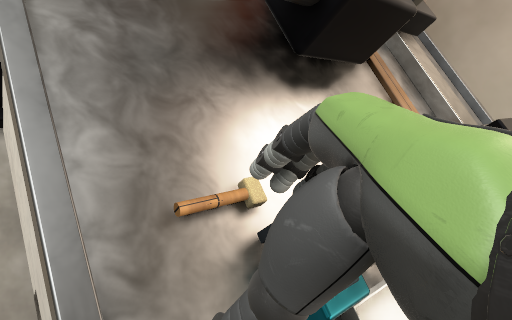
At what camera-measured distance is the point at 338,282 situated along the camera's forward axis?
93 mm

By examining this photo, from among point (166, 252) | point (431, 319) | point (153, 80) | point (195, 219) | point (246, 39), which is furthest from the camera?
point (246, 39)

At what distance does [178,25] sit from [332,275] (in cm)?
53.8

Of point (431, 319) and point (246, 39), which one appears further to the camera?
point (246, 39)

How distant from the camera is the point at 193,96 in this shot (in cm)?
47.9

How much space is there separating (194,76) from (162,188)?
0.662ft

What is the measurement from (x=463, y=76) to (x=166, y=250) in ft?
7.00

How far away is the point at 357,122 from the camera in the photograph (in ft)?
0.33

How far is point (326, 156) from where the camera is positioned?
0.12 metres

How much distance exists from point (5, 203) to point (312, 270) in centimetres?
126.1

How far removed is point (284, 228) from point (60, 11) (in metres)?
0.47

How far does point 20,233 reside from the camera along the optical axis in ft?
3.39

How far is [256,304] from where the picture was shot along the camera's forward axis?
0.11 m

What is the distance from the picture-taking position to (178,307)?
1.054 ft

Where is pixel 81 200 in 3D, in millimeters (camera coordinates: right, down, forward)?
(-170, 39, 324)

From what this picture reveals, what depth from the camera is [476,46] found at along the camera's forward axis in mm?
1869

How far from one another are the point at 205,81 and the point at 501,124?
0.76 m

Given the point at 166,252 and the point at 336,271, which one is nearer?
the point at 336,271

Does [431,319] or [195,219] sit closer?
[431,319]

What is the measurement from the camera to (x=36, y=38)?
389mm

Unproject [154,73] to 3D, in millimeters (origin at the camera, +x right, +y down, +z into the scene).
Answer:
(-141, -120, 461)

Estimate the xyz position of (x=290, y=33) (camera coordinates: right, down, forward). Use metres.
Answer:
(0.072, -0.265, 0.697)

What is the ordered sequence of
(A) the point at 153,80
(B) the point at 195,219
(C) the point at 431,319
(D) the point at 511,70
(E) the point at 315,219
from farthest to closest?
(D) the point at 511,70, (A) the point at 153,80, (B) the point at 195,219, (E) the point at 315,219, (C) the point at 431,319
